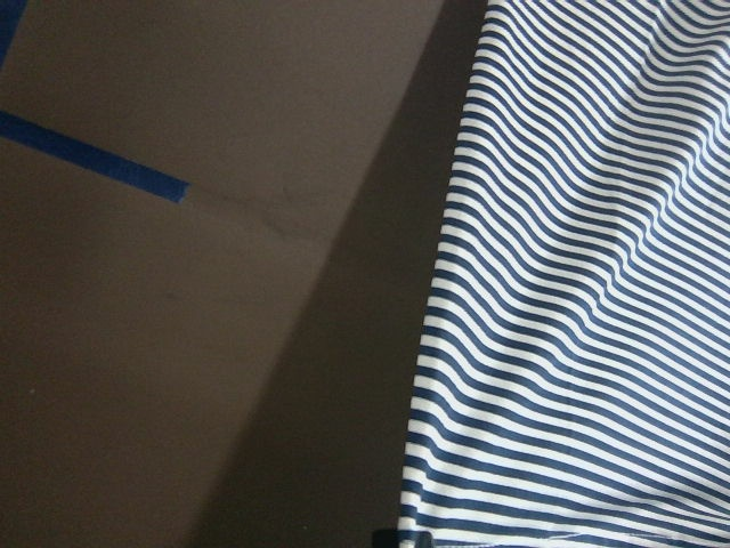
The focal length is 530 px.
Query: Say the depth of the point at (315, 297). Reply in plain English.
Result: The range from the camera to the point at (315, 297) is 236 millimetres.
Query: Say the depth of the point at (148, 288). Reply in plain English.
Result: The range from the camera to the point at (148, 288) is 226 millimetres.
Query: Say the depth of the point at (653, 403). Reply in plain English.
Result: The range from the camera to the point at (653, 403) is 225 millimetres.
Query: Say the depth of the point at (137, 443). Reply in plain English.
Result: The range from the camera to the point at (137, 443) is 223 millimetres.
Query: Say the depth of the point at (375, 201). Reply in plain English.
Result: The range from the camera to the point at (375, 201) is 240 millimetres.
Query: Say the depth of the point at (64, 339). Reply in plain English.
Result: The range from the camera to the point at (64, 339) is 220 millimetres.
